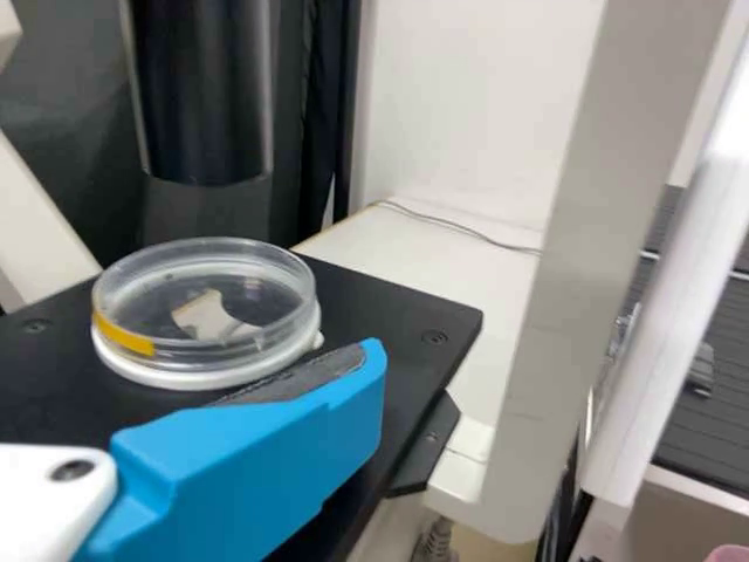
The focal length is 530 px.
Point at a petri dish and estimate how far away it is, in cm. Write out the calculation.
Location: (196, 313)
Edge pixels: (93, 313), (320, 313)
Size in pixels = 320 - 93 = 227 px
Real size: about 9.3 cm
Distance from the camera = focal length * real size / size in pixels = 530 * 9.3 / 227 = 21.7 cm
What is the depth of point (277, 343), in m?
0.218
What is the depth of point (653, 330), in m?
0.179
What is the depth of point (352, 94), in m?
0.978
